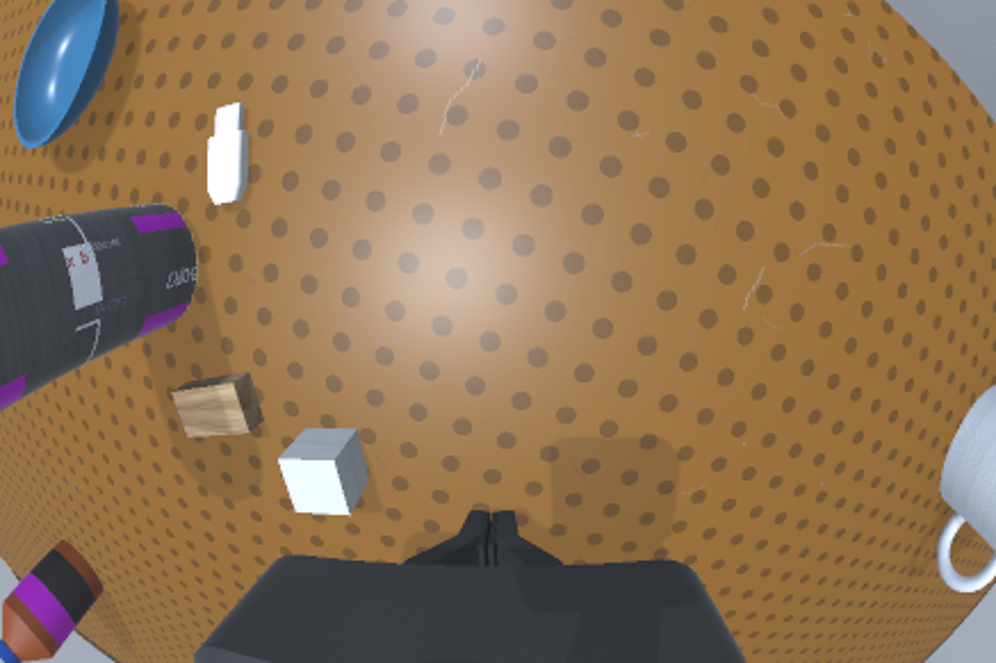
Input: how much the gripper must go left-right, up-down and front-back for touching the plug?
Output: Left 0.095 m, up 0.141 m and back 0.012 m
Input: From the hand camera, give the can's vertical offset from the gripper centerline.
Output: Up 0.089 m
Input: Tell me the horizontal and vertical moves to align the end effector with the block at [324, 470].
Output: Left 0.060 m and up 0.024 m
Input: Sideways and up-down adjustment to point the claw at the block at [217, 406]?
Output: Left 0.115 m and up 0.045 m
